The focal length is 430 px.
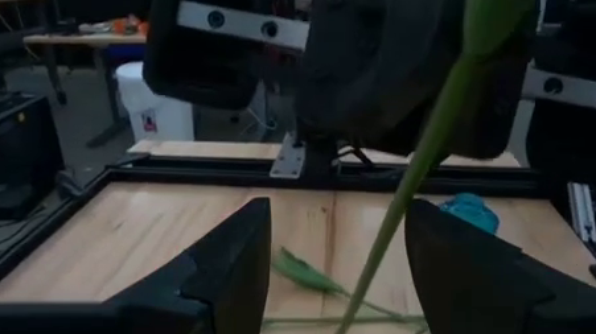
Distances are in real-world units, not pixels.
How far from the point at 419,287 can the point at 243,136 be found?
118.92 inches

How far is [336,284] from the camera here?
0.491 m

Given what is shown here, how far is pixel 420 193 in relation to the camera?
679 mm

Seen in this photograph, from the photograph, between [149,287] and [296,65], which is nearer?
[149,287]

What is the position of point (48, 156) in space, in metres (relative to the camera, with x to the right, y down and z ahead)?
(-1.381, -0.060, 2.379)

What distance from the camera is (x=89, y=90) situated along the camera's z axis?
423.2cm

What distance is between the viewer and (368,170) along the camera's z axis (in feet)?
2.355

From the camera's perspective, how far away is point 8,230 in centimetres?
212.0

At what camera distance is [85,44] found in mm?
2759

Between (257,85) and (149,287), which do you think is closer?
(149,287)

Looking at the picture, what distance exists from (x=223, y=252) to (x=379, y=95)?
0.056 metres

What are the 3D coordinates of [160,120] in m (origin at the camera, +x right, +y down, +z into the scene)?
(-0.818, -0.278, 2.558)

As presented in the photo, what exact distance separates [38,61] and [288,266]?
412.4cm

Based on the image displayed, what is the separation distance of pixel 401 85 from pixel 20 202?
2551 mm

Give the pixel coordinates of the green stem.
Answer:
(383, 238)

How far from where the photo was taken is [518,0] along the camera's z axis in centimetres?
6.3

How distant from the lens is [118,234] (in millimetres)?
602

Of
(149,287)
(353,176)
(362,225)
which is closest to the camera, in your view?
(149,287)
